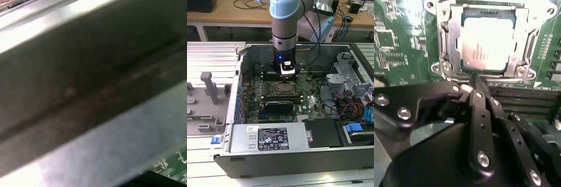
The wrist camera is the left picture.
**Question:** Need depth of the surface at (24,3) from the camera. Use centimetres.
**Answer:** 19.6 centimetres.

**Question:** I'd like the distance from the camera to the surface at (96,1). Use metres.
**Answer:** The camera is 0.202 metres from the surface at (96,1).

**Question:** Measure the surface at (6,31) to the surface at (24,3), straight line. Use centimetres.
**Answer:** It's about 4.0 centimetres.

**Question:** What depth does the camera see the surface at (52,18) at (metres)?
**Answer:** Approximately 0.198 metres.

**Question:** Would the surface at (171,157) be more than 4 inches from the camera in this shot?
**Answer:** yes

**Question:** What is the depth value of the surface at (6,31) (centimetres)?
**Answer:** It's roughly 19.3 centimetres from the lens.

